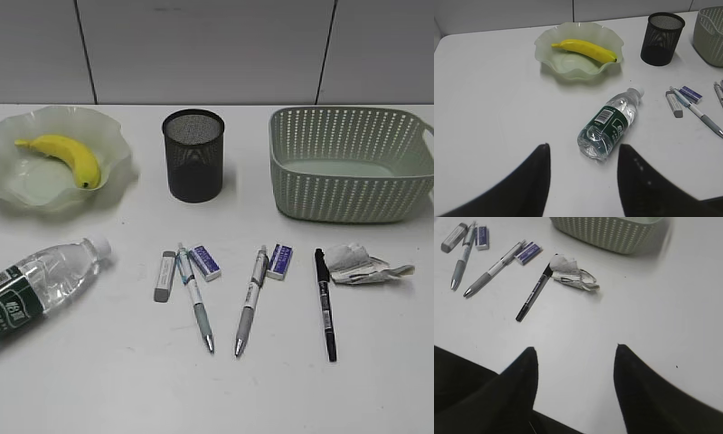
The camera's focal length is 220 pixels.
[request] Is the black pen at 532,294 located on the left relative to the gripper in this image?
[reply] yes
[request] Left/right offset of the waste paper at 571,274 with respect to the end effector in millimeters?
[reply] 4 left
